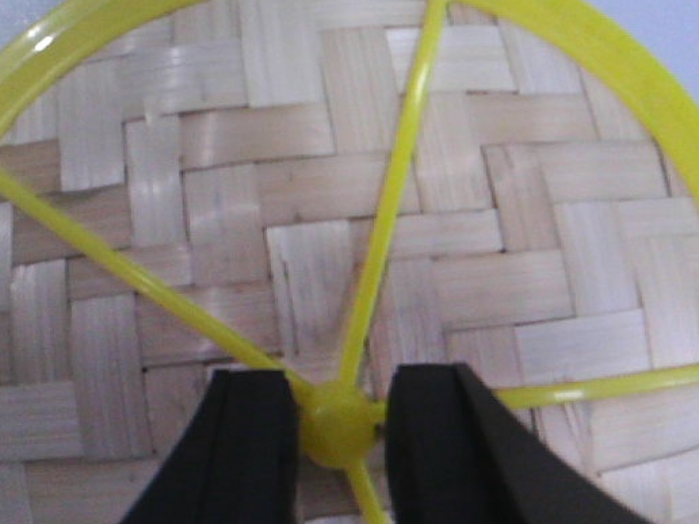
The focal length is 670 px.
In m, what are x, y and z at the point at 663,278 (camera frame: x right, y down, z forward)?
(0.071, 0.004, 0.154)

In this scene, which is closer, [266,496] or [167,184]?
[266,496]

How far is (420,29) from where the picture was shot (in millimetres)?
151

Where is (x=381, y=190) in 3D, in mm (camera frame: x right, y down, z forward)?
(7, -15, 142)

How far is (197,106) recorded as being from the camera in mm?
144

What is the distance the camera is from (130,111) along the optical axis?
145 millimetres

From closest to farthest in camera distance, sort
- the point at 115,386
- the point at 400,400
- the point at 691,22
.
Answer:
the point at 400,400 < the point at 115,386 < the point at 691,22

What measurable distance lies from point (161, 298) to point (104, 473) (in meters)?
0.04

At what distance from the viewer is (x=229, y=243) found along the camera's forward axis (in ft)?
0.46

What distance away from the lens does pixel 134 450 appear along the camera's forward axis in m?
0.14

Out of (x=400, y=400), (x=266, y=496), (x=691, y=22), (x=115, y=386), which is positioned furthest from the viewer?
(x=691, y=22)

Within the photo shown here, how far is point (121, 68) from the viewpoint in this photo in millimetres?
147

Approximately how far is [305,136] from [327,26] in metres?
0.03

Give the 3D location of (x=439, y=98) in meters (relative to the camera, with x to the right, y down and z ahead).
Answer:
(0.020, -0.037, 0.148)

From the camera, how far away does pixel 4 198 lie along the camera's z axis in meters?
0.14

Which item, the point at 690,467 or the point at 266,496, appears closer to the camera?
the point at 266,496

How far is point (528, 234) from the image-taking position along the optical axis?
14.7 cm

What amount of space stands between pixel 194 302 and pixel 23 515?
58 mm

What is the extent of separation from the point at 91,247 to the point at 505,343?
0.09 m

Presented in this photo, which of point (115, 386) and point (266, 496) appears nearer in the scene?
point (266, 496)

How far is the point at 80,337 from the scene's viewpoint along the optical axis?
0.14 meters

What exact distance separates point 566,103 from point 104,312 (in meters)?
0.11
